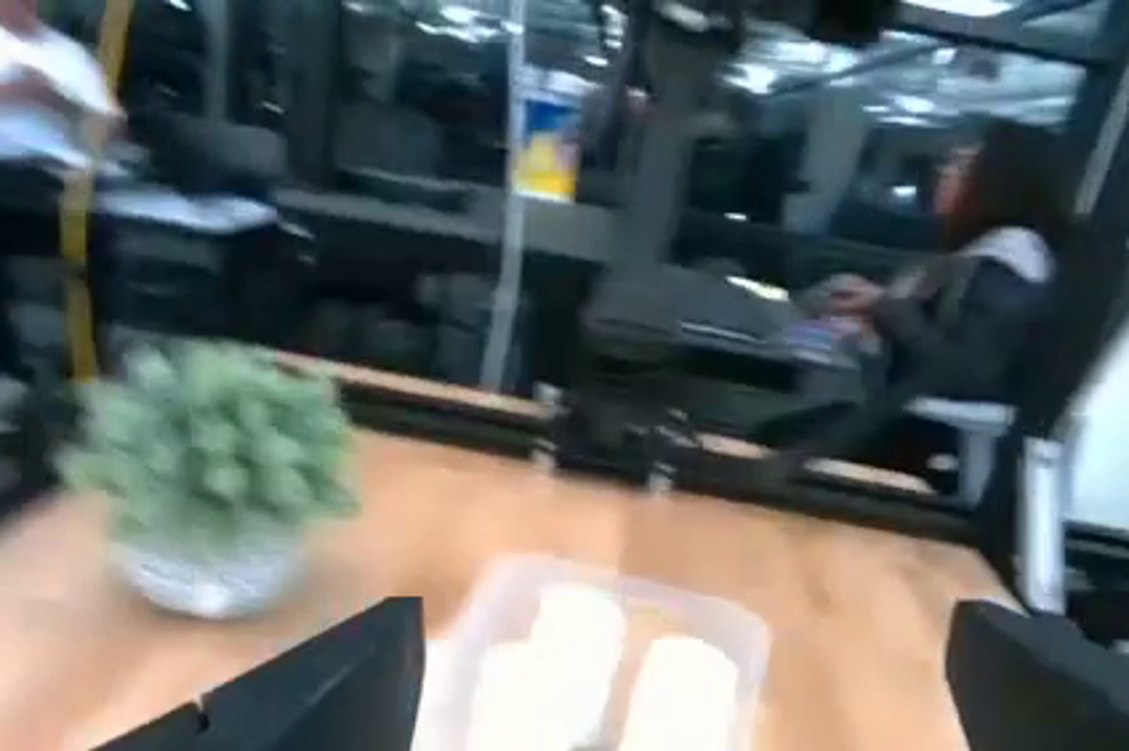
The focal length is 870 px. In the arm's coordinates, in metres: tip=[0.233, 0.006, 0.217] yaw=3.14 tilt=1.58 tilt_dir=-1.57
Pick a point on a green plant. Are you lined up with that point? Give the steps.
Green plant: at (211, 451)
Spot straight below the gripper: below the picture
Gap right in the picture ≈ -0.176 m
Gap up in the picture ≈ 0.310 m
Picture right, in the arm's axes = (cos(yaw), sin(yaw)) = (cos(3.14), sin(3.14)) = (-1.000, 0.002)
Picture up, in the arm's axes = (-sin(yaw), cos(yaw)) = (-0.002, -1.000)
Move = gap right * picture right + gap up * picture up = -0.176 * (-1.000, 0.002) + 0.310 * (-0.002, -1.000) = (0.175, -0.310) m
Target = tip + move = (0.233, 0.006) + (0.175, -0.310) = (0.408, -0.304) m
Distance to move = sqrt(0.175^2 + (-0.310)^2) = 0.356 m
Lined up (within 0.02 m)? 0.356 >= 0.02, so no
